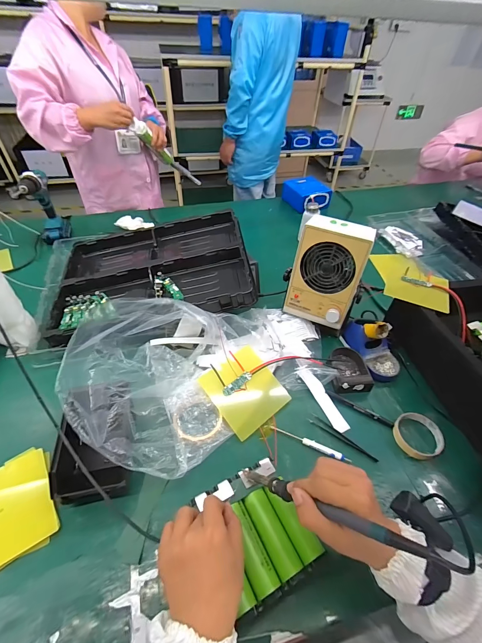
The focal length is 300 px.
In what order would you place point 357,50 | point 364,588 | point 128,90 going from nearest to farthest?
point 364,588 → point 128,90 → point 357,50

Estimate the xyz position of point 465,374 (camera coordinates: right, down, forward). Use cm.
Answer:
(39.7, 9.3, 52.1)

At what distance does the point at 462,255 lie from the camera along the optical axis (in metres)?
0.88

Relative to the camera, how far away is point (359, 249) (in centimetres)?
56.4

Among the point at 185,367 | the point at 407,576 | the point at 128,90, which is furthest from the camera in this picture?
the point at 128,90

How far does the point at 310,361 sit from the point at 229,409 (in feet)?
0.65

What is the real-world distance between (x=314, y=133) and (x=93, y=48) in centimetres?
132.7

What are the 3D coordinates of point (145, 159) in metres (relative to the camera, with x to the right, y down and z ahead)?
(-0.368, -0.623, 1.138)

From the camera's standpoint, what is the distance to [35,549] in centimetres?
41.4

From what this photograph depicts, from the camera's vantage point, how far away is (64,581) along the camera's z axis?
0.39 metres

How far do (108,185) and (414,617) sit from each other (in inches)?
53.88

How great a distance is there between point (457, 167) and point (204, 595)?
1.59 meters

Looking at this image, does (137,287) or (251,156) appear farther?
(251,156)

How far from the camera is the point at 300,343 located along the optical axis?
26.50 inches

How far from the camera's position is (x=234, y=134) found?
4.679ft

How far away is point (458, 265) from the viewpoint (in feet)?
2.91

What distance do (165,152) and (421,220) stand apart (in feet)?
3.30

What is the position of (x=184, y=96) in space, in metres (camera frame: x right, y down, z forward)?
(-0.411, -1.647, 2.162)

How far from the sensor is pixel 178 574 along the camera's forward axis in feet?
0.98

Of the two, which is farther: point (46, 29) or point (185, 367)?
point (46, 29)

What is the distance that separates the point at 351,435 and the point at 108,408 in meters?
0.42

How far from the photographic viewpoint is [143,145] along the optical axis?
111.9cm
